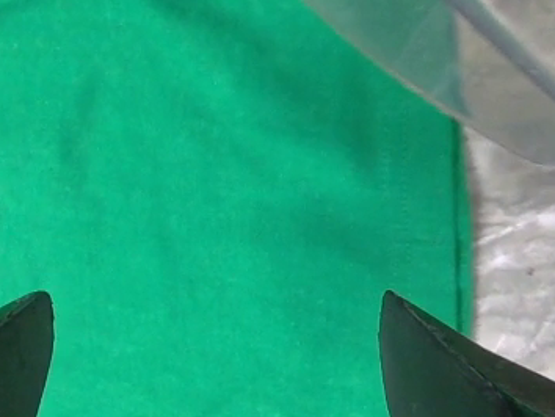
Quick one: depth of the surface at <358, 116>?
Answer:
Its depth is about 0.197 meters.
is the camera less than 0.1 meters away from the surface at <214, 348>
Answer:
nope
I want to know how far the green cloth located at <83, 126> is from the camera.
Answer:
I'd say 0.226 meters.
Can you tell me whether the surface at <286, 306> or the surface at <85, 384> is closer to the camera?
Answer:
Should be the surface at <286, 306>.
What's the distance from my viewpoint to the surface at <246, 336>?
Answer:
Roughly 0.236 meters.
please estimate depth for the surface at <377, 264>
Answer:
It's about 0.211 meters away.
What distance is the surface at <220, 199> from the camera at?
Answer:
It's about 0.220 meters away.
